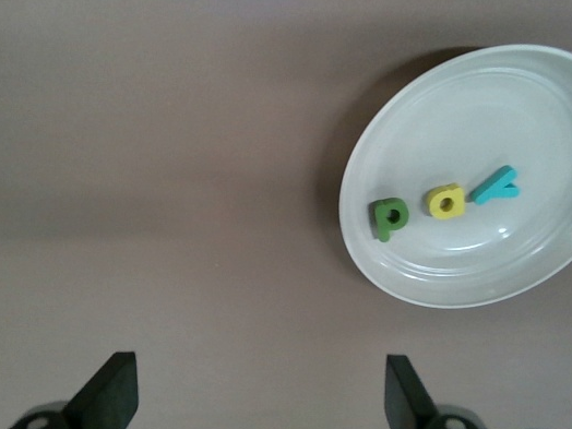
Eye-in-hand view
- What distance is point (134, 66) from the camera at in metres? Roughly is fine. Format: JSON
- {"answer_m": 0.26}
- How far into the scene is point (295, 400), counting from the camera in metres? Roughly is fine. Format: JSON
- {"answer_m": 0.42}
- what is distance of point (539, 3) to the camera
Use metres. Roughly is fine. Format: JSON
- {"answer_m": 0.25}
- From the camera's point of view, is point (188, 356) or point (92, 80) farther away? Format: JSON
- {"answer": "point (188, 356)"}
- What's the depth to point (460, 236) in metres? Roughly is fine. Format: JSON
- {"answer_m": 0.33}
- Quick one: depth of point (174, 186) in metres? Roughly is fine. Format: JSON
- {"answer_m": 0.30}
